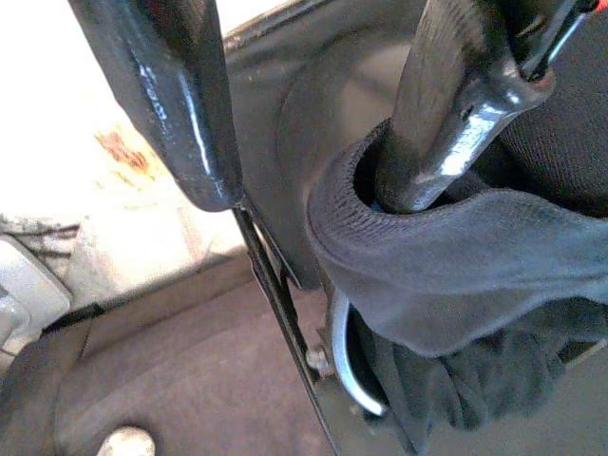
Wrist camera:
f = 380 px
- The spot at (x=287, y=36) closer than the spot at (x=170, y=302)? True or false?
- true
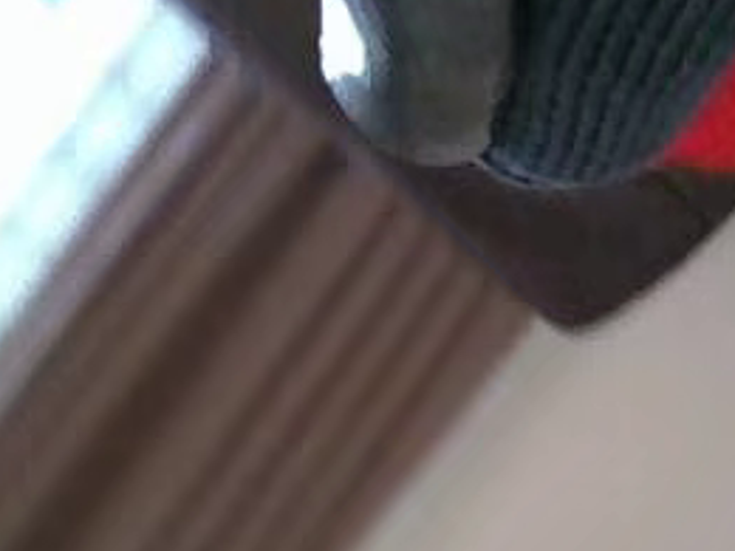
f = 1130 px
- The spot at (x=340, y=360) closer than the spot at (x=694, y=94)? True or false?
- false
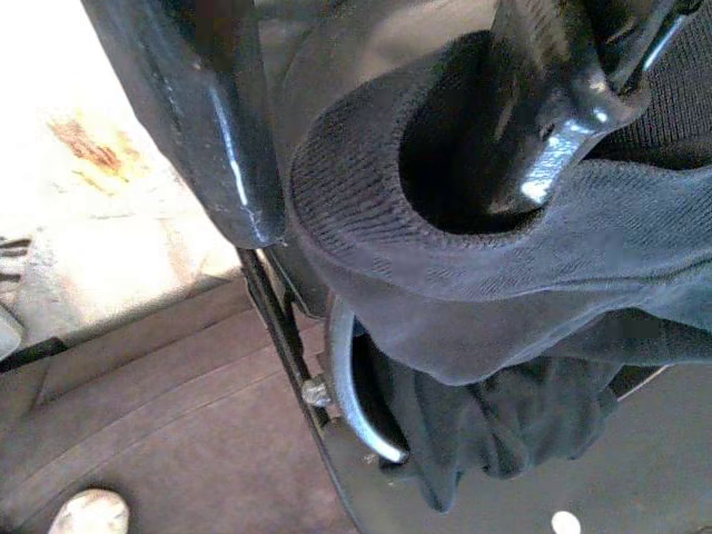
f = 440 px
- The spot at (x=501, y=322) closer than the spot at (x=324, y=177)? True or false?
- false
